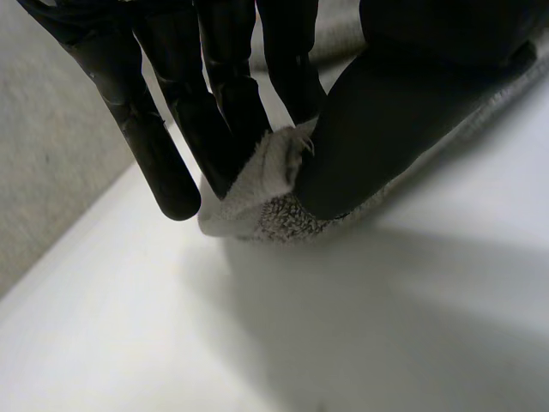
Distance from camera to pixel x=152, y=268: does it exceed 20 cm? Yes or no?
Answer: Yes
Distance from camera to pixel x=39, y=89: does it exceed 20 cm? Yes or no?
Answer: Yes
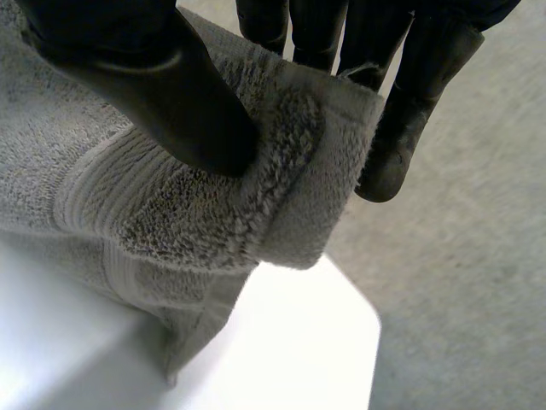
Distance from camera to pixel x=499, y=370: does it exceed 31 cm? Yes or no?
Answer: Yes
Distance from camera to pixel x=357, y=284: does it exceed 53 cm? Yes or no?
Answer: Yes
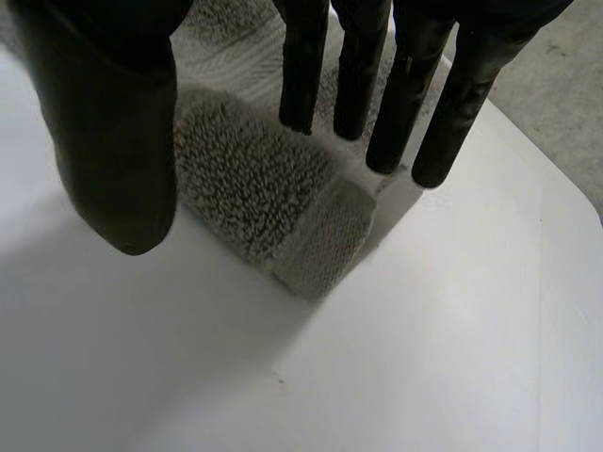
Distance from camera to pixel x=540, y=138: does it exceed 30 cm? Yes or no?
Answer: Yes
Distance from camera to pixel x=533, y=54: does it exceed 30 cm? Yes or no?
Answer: Yes
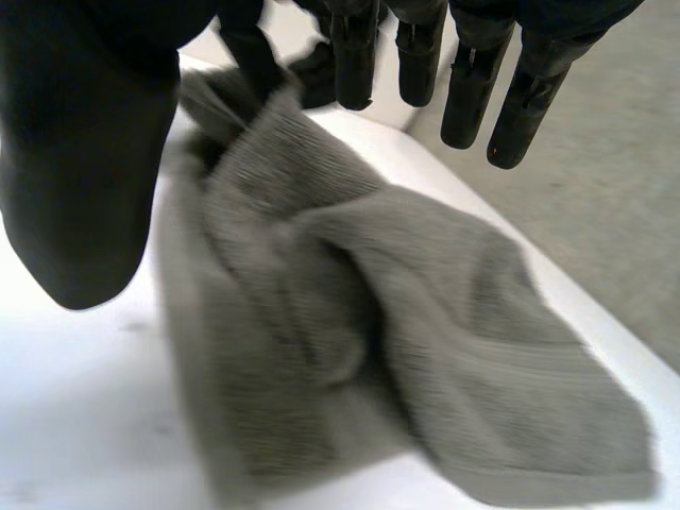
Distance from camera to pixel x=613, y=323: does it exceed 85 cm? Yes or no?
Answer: No
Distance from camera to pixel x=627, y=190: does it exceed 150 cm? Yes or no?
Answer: No
